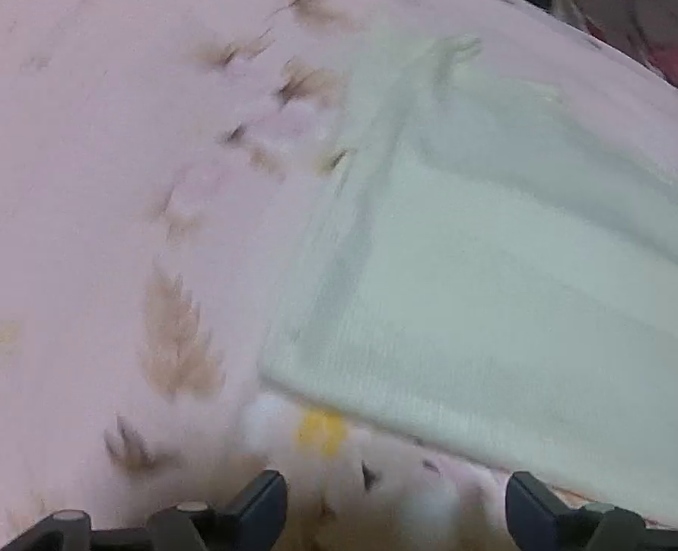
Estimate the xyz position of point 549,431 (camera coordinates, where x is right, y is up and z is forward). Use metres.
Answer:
(0.079, -0.058, 0.197)

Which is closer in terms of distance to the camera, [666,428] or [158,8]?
[666,428]

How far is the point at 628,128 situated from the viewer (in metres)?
0.388

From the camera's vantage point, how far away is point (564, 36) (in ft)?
1.524

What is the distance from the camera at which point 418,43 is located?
34.0 cm

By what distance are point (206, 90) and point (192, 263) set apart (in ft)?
0.338

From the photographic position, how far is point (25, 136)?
7.97 inches

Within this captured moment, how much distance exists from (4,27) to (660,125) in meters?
0.484

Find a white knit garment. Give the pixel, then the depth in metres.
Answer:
(533, 320), 0.228 metres

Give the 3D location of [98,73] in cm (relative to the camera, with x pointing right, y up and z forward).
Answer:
(-11.4, 9.7, 23.8)

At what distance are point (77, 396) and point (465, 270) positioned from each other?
0.515ft

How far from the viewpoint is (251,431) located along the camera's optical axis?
0.164 meters

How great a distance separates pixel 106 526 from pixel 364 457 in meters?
0.081

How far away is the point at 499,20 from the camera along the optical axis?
1.370 ft

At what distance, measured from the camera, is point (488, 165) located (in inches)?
11.17

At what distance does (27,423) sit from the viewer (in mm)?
142

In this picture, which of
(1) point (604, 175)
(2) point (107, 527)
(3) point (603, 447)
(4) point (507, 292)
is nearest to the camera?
(2) point (107, 527)

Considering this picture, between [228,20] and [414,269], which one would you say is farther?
[228,20]
